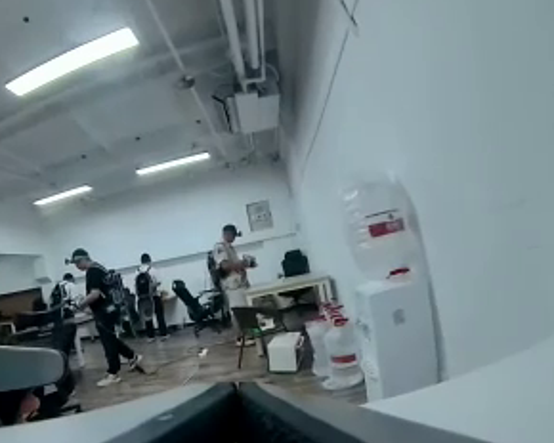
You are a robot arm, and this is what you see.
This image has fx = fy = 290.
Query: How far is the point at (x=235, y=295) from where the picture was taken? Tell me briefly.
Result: Roughly 12 ft from the viewpoint.
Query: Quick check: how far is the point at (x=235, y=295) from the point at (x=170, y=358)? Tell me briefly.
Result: It comes to 4 ft.
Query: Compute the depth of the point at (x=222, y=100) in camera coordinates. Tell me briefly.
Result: Depth: 10 ft.
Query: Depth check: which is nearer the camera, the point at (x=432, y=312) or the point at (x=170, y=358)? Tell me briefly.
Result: Looks like the point at (x=432, y=312).
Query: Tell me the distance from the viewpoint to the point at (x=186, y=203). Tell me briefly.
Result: About 16 ft.
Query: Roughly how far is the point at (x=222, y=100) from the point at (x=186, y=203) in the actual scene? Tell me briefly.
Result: 7 ft
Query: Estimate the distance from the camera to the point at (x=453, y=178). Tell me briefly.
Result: I'd say 3 ft.
